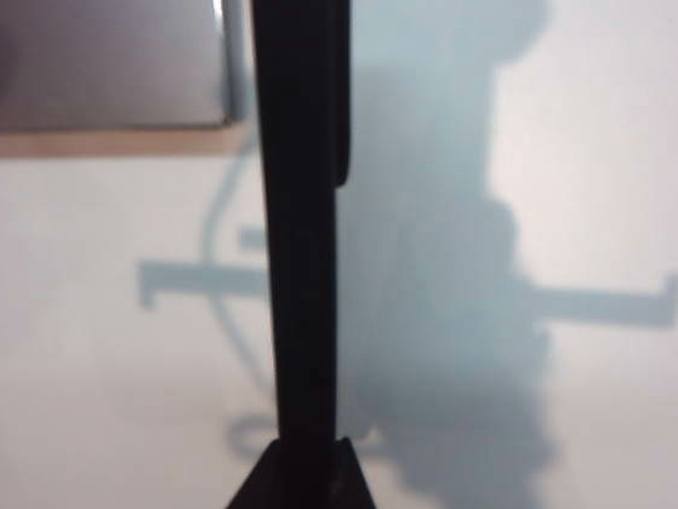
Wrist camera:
**Question:** closer one? the surface at [489, 395] / the thin black phone near [297, 202]
**Answer:** the thin black phone near [297, 202]

**Question:** the surface at [552, 148] vs the surface at [92, 142], which is further away
**Answer:** the surface at [92, 142]

**Question:** Need to know the nearer one: the surface at [480, 273] or the surface at [214, 496].
**Answer:** the surface at [480, 273]

**Question:** At what distance from the camera does the surface at [50, 447] appear?
**Answer:** 238 millimetres

**Question:** I'd like the distance from the camera to the surface at [103, 1].
**Answer:** 177 millimetres

